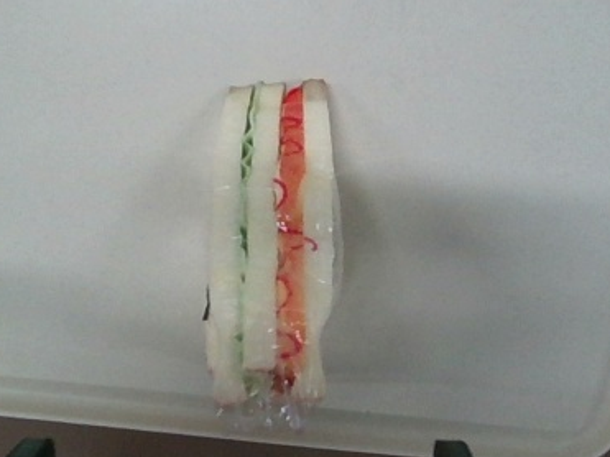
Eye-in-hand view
Question: Find the distance between the spot at (571, 99) and the camera. (in centimetres)
Answer: 30.3

Question: Between the spot at (344, 22) and the spot at (319, 145), what's the distance? (in centimetres)
Answer: 6.4

Question: What's the range from the camera to the spot at (579, 209)? (in centimetres)
Answer: 31.8

Question: depth check: the spot at (561, 173) vs the spot at (319, 145), which is farther
Answer: spot at (561, 173)

Question: What is the direct line distance between the spot at (50, 45) and the spot at (579, 209)? (in centimetres)
Answer: 26.7

